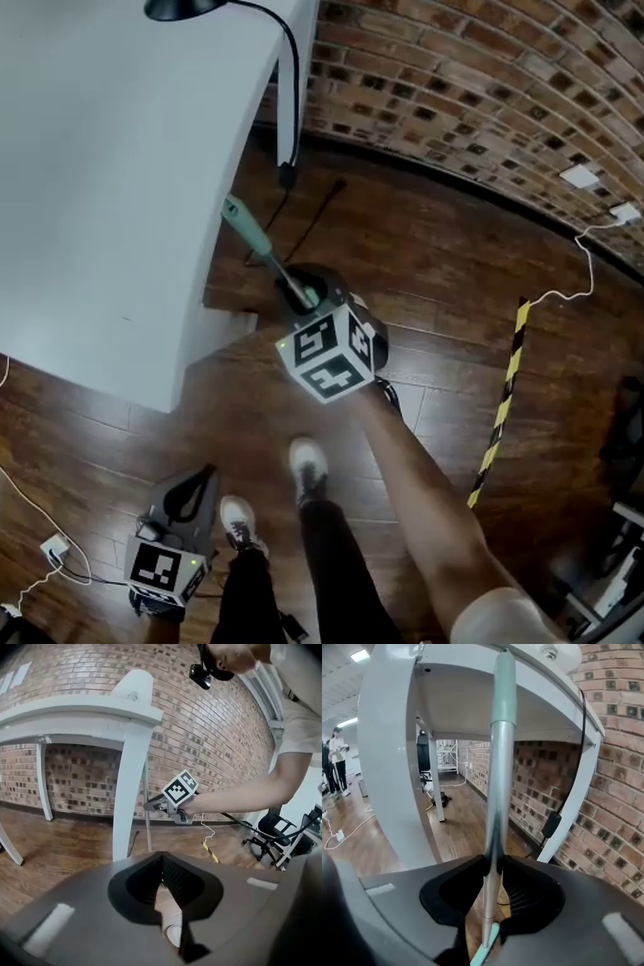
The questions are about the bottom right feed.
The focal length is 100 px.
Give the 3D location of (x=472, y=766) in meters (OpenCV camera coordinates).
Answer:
(-0.165, -0.612, 1.612)

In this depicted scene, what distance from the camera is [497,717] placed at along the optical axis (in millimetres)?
68

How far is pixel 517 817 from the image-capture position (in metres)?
0.79

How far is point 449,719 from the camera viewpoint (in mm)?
325

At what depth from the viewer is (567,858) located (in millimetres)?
427

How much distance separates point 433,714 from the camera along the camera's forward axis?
0.828 feet

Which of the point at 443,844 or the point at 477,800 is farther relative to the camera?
the point at 477,800

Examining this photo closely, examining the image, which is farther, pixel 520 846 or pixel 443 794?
pixel 443 794

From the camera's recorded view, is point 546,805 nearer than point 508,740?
No

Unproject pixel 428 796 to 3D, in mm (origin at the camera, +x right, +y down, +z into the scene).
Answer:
(-791, -114, 1446)

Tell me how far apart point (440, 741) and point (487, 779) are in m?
2.31

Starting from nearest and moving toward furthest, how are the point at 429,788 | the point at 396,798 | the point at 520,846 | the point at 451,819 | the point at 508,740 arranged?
the point at 508,740, the point at 396,798, the point at 520,846, the point at 451,819, the point at 429,788

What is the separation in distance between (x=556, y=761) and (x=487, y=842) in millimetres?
553

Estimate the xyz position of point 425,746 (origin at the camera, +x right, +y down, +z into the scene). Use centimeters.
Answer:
(-90.6, -89.5, 142.4)

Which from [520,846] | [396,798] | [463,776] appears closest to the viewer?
[396,798]

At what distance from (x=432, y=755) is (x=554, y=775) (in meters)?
0.81

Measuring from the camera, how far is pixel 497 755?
7.4cm

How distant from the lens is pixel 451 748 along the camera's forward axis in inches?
99.99

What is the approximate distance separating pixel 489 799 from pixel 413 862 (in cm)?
15.5

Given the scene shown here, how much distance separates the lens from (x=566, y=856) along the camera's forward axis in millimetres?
431

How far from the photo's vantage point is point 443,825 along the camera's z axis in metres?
0.91

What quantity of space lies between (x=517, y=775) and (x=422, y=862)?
73.8cm

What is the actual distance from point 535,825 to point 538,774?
336 millimetres
